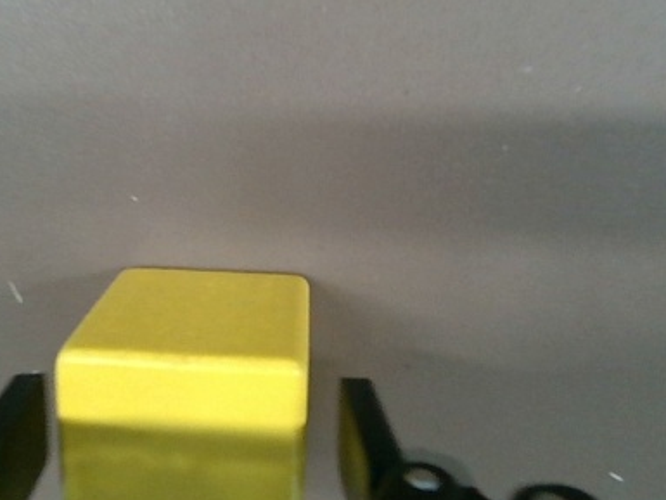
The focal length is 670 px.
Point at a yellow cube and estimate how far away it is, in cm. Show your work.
Location: (185, 440)
Opposite edges: (56, 415), (304, 427)
Apparent size = sqrt((304 - 56)^2 + (427 - 415)^2) = 248 px
True size ≈ 5.0 cm
Distance = focal length * true size / apparent size = 670 * 5.0 / 248 = 13.5 cm
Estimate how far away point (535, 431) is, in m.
0.176
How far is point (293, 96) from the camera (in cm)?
16.4
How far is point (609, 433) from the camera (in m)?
0.174
